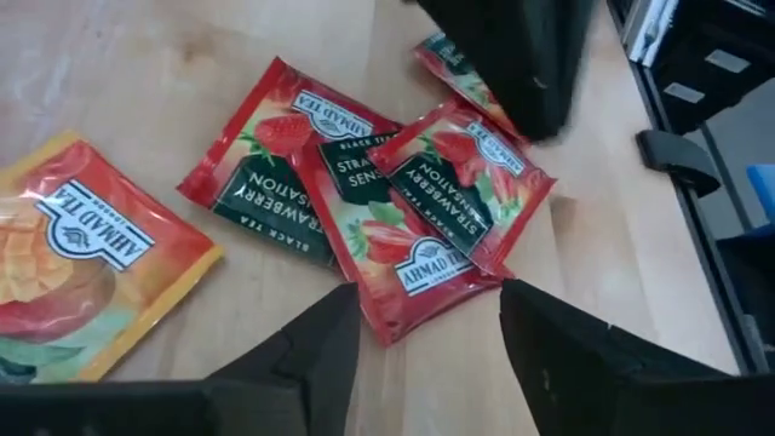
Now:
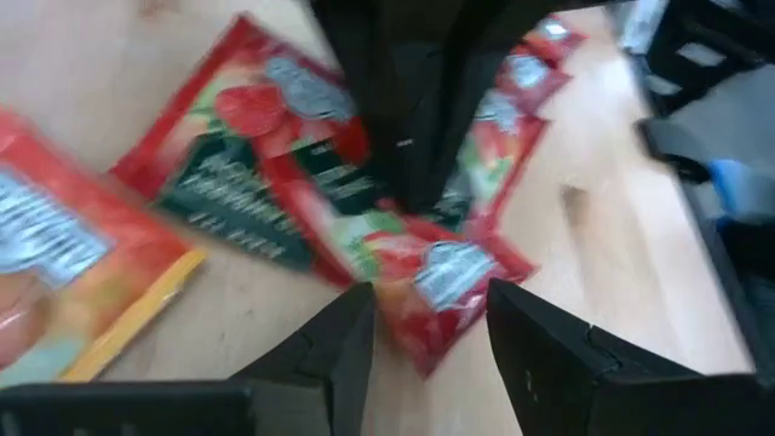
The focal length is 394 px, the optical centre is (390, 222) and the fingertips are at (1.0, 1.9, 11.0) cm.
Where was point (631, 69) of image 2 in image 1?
[637, 81]
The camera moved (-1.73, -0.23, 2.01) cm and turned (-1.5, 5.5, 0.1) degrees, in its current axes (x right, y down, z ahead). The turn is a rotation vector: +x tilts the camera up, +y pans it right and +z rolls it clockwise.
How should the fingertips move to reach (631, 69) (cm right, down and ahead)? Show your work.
Same point in image 1: (637, 81)
Lens distortion: small
Without the rotation = (637, 81) rotated by (1.5, -5.5, -0.1) degrees = (589, 77)
Disparity in x = 589 - 631 = -42 px
Pixels from centre = 589 - 390 = 199 px
Depth = (focal length * move right - pixels from centre * move ahead) / disparity = (394 * (-1.73) - 199 * 2.01) / (-42) = (-681.62 - 399.99) / (-42) = -1081.61 / (-42) = 25.8 cm
Right of the camera ≈ 16.0 cm
Down from the camera ≈ -10.1 cm
From the fingertips = (right, down, depth) - fingertips = (16.0, -10.1, 25.8) - (1.0, 1.9, 11.0) = (15.0, -12.0, 14.8) cm
Would closing now pinch that exact spot? no
